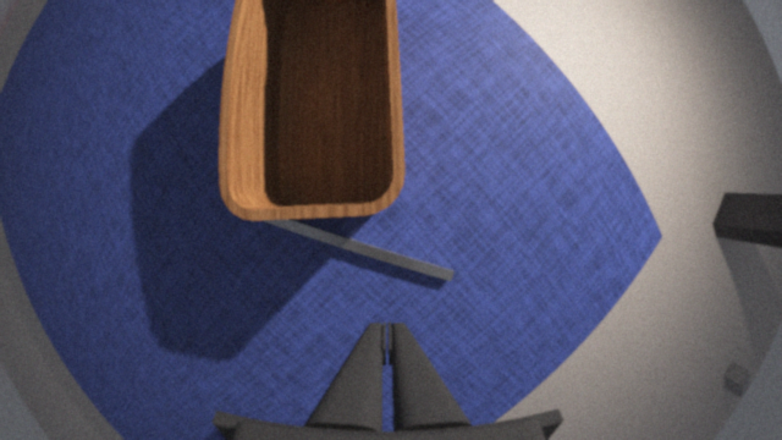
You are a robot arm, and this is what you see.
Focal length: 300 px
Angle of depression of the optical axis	85 deg
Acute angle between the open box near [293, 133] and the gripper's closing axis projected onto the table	88 deg
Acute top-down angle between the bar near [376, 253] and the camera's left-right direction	18 deg
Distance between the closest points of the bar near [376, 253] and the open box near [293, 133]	7 mm
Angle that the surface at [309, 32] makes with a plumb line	90 deg
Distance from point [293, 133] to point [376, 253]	114 mm
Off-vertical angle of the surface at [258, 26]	0 deg
